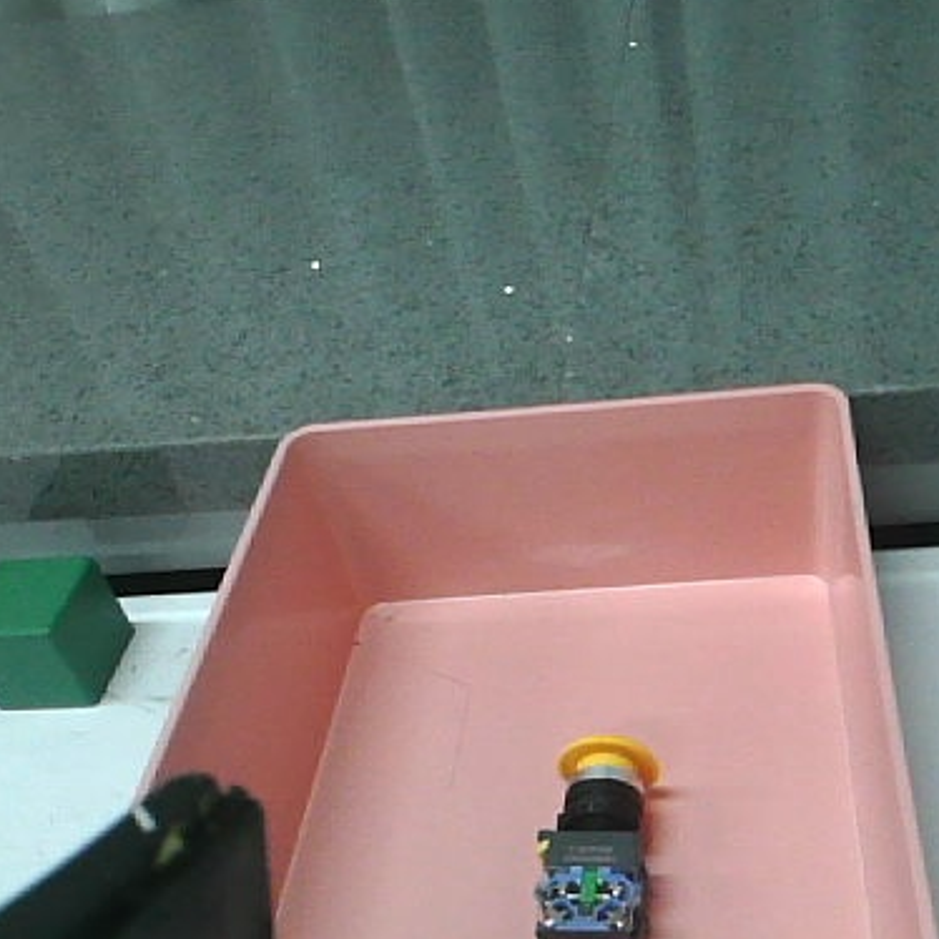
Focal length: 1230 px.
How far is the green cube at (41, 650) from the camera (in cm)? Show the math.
Physical size ≈ 6.7 cm
Edges: (38, 558), (44, 706)
Apparent size = √((44 − 38)² + (706 − 558)²) = 148 px
Distance from the camera = focal length × physical size ÷ apparent size = 1230 × 6.7 ÷ 148 = 55.7 cm
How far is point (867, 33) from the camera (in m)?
0.827
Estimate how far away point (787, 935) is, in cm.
43.3
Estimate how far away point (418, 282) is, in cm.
63.7
